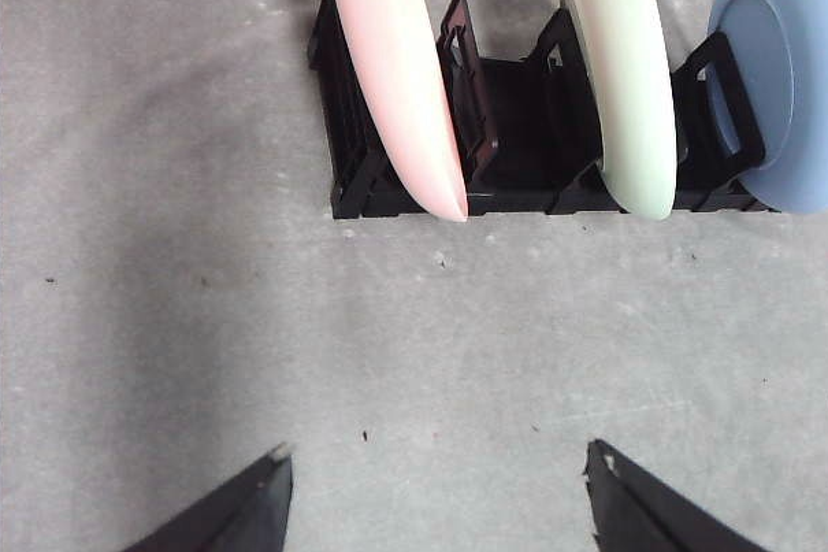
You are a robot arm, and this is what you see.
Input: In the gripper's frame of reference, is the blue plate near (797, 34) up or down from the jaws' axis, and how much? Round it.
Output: up: 10 cm
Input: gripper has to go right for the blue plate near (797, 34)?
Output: yes
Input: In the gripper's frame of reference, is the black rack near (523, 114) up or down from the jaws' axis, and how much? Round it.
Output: up: 5 cm
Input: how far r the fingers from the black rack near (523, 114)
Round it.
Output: 38 cm
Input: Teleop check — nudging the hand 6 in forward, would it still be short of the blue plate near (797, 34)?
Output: yes
